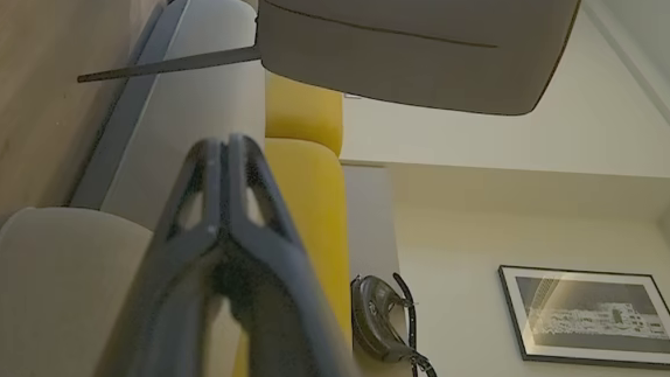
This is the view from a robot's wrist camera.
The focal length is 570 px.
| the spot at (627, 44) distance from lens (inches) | 137.6 |
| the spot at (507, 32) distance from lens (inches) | 38.5 |
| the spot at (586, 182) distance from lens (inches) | 113.4 |
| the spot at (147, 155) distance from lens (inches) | 47.2 |
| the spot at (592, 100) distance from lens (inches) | 127.1 |
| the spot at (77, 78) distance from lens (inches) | 45.2 |
